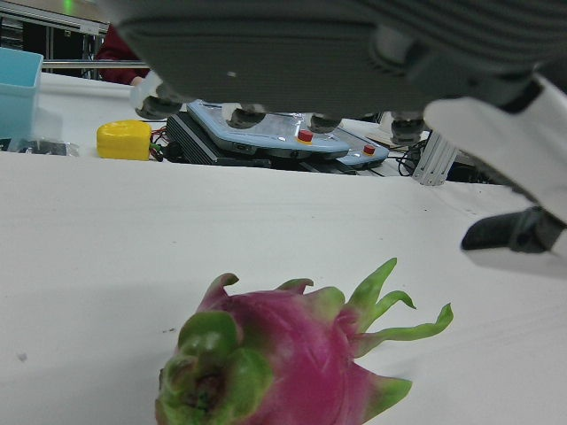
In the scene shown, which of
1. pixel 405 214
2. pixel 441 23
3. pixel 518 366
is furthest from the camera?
pixel 405 214

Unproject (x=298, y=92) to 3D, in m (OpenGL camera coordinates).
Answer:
(0.003, 0.028, -0.096)

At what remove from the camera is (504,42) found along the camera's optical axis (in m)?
0.067

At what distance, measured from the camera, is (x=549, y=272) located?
0.132 m

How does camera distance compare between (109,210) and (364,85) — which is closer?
(364,85)

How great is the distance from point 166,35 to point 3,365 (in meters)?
0.272

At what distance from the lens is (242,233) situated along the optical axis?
0.475 m

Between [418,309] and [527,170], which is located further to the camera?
[418,309]

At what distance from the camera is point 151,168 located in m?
0.554

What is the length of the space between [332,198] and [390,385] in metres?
0.413

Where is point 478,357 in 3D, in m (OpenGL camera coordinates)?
(0.188, -0.142, -0.396)

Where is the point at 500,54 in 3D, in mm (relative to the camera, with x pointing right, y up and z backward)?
(36, 26, -69)

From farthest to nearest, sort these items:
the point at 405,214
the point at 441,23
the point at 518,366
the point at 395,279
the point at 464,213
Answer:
the point at 464,213 > the point at 405,214 > the point at 395,279 > the point at 518,366 > the point at 441,23

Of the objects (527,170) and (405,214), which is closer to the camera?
(527,170)

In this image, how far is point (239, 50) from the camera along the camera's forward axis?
0.272ft

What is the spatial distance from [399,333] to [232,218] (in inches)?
10.33

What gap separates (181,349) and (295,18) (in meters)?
0.166

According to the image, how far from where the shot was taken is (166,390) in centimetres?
18.6

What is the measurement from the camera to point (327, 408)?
0.200 meters

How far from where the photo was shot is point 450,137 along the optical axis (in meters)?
0.089

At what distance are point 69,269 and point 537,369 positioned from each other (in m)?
0.450

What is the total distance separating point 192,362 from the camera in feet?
0.608

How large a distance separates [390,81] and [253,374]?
136mm
